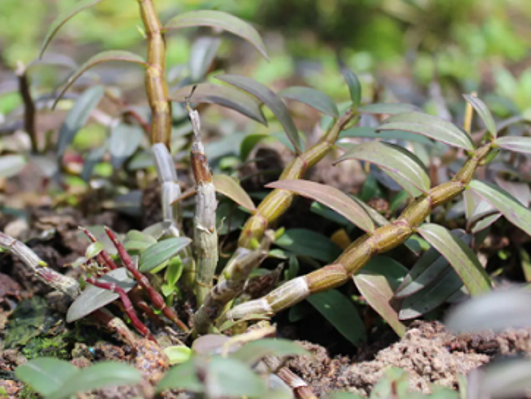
> Tell me how far into the scene the narrow green leaf @ [329, 200] sits, measured from the camera. In inches, please. Return JSON.
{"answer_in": 12.9}
> Calculate the distance from the narrow green leaf @ [329, 200] to the reddish stem segment @ [145, 282]. In inches, please. Return JSON.
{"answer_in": 2.6}
> Kindly provide the distance between the spot at pixel [87, 326] and the brown stem @ [153, 53]. In inches, please. Return JSON.
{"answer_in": 4.1}
> Find out if the reddish stem segment @ [145, 282] is farther than 10 in from the camera
Return JSON.
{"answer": true}
> The spot at pixel [411, 320] is how far from the spot at pixel [433, 308] in inches? Return JSON.
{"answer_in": 0.4}
> Please report the distance between the lens and the spot at pixel [433, 308]. In inches, please. Return JSON.
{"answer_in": 13.7}
> Please tell me the depth of the spot at pixel [87, 326] as seen from the camera. In inches, please. Return JSON.
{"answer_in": 13.9}
